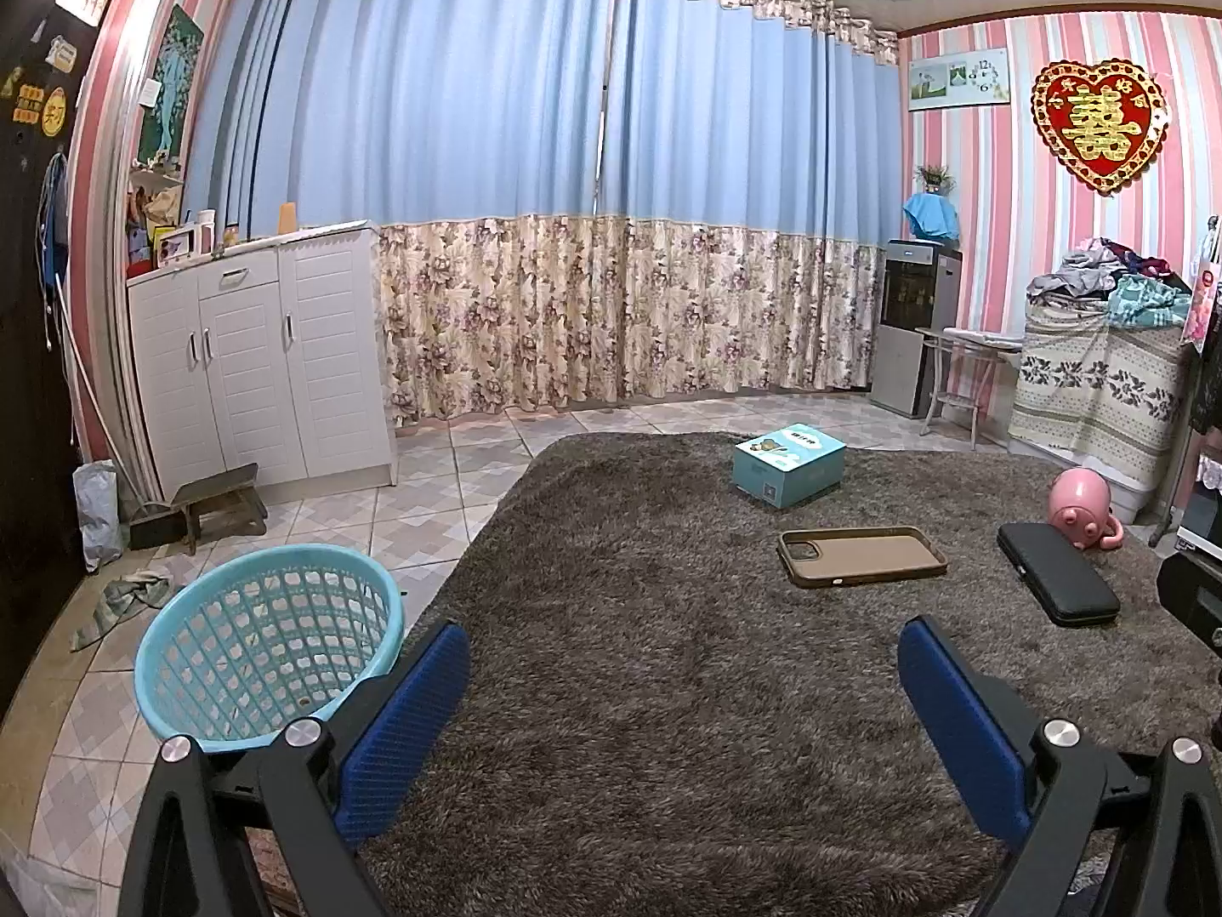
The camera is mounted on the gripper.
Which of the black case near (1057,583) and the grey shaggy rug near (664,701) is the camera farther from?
That would be the black case.

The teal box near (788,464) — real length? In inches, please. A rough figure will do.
around 5 inches

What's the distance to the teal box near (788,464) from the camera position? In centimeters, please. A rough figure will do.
Roughly 50 centimeters.

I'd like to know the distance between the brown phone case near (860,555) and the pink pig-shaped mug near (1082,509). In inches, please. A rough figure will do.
I'd say 10 inches.

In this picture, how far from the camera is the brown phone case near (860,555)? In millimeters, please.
Close to 438 millimeters.

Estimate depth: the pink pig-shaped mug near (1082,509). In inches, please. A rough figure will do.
The camera is 17 inches from the pink pig-shaped mug near (1082,509).

